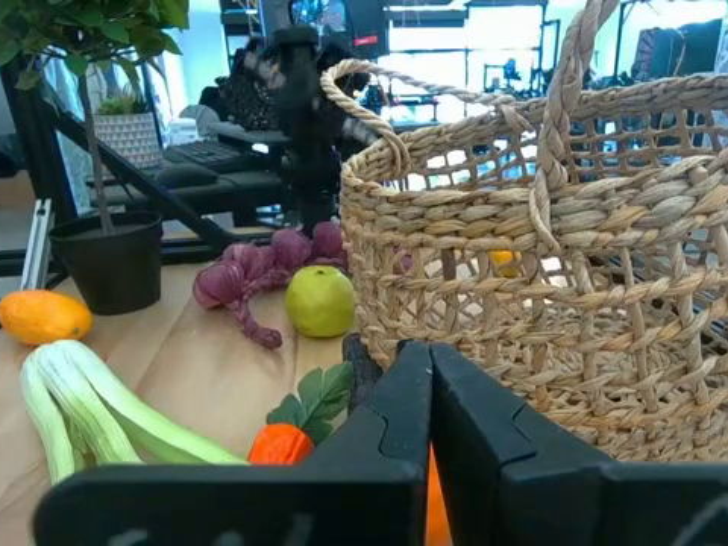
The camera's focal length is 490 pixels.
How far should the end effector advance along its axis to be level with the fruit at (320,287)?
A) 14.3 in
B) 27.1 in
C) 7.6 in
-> A
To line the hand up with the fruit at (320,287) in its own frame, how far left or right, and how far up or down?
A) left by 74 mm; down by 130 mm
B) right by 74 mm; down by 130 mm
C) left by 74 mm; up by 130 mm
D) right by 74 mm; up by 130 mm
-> A
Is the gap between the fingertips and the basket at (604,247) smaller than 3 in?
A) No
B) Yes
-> A
